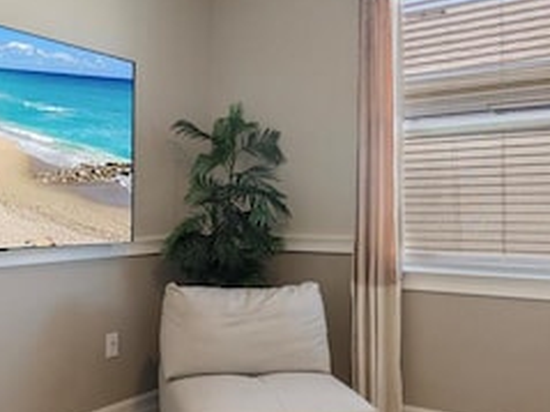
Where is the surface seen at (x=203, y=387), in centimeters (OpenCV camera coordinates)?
(-29, 72, 237)

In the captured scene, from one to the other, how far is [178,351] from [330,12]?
1941 mm

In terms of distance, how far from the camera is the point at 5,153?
2299 millimetres

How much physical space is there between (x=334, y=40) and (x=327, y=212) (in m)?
0.91

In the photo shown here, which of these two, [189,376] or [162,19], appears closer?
[189,376]

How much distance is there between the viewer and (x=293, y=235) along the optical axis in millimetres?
3452

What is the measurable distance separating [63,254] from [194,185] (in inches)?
31.2

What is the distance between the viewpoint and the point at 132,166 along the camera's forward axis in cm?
289

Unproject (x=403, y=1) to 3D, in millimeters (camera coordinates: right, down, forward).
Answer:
(617, -1023, 3193)

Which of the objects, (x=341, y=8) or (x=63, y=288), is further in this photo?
(x=341, y=8)

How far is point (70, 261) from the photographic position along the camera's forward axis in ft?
9.01

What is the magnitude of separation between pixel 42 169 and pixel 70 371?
3.18ft

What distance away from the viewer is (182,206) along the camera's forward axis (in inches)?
135

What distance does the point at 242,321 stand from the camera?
2.64 m

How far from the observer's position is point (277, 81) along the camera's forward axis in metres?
3.48

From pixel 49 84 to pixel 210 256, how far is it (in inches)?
46.1

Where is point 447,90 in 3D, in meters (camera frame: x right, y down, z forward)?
(0.80, -0.55, 3.08)

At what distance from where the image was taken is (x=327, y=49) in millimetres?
3331

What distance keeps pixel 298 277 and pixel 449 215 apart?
883mm

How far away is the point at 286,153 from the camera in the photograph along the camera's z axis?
3.45 meters
